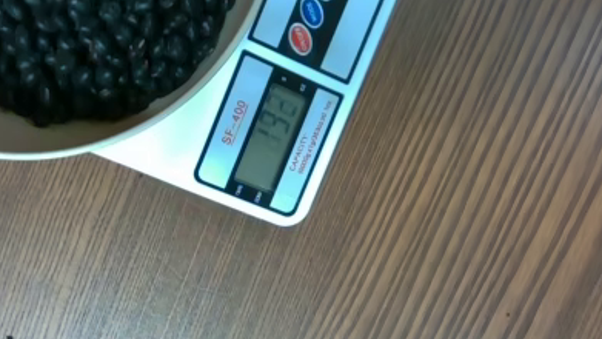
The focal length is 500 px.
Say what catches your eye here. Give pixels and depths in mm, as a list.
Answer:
- grey display (277, 125): 253 mm

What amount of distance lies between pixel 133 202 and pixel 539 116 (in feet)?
0.75

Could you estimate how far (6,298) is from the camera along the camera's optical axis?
10.05 inches

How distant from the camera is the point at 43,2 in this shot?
0.20m

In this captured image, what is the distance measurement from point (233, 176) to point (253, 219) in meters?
0.03

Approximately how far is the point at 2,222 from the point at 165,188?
3.50 inches

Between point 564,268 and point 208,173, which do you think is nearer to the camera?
point 208,173

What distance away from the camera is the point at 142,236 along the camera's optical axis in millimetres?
263

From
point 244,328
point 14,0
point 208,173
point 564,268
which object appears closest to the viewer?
point 14,0

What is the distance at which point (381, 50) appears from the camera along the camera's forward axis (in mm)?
274

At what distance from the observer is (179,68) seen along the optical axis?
0.20 m

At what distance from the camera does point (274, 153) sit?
25.4cm

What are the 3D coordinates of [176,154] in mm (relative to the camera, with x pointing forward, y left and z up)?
(243, 62, 7)

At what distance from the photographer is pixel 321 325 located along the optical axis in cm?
28.0

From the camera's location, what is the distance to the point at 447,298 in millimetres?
288

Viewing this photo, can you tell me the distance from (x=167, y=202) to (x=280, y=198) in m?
0.06

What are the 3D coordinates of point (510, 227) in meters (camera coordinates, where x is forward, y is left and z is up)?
(0.290, -0.118, -0.033)

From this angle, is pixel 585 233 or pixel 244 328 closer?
pixel 244 328
